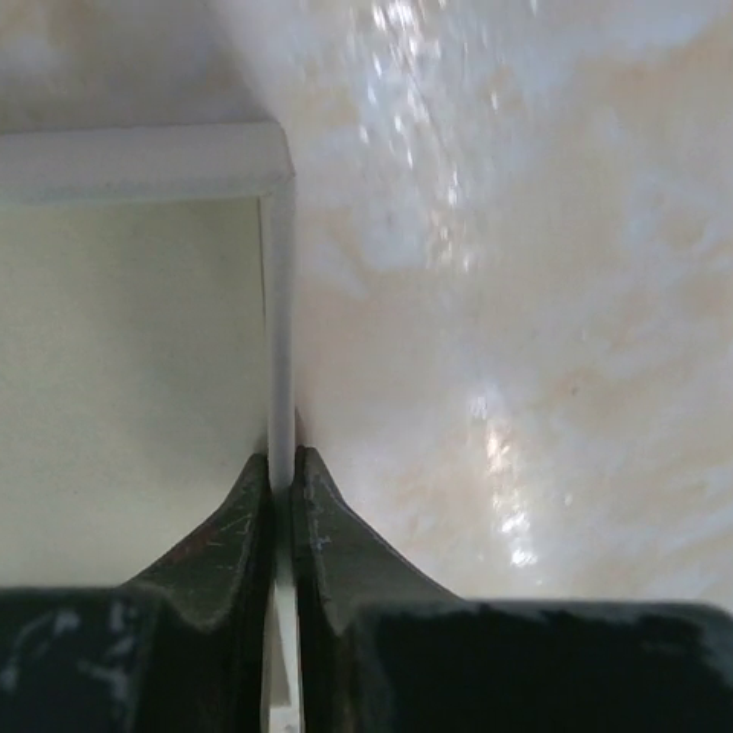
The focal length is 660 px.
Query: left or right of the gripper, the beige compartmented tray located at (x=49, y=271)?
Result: left
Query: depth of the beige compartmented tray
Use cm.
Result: 12.0
